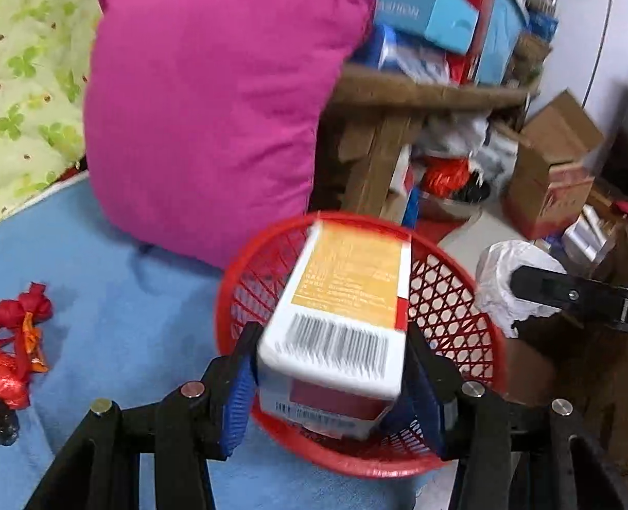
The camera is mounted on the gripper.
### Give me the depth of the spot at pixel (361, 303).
The camera is 10.9 centimeters from the spot at pixel (361, 303).

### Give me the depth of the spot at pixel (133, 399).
The camera is 26.5 centimeters from the spot at pixel (133, 399).

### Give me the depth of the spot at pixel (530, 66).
The camera is 106.2 centimeters from the spot at pixel (530, 66).

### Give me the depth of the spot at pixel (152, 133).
The camera is 27.6 centimeters from the spot at pixel (152, 133).

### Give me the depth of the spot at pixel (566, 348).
The camera is 75.0 centimeters from the spot at pixel (566, 348).

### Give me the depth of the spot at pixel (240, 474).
The camera is 23.6 centimeters from the spot at pixel (240, 474).

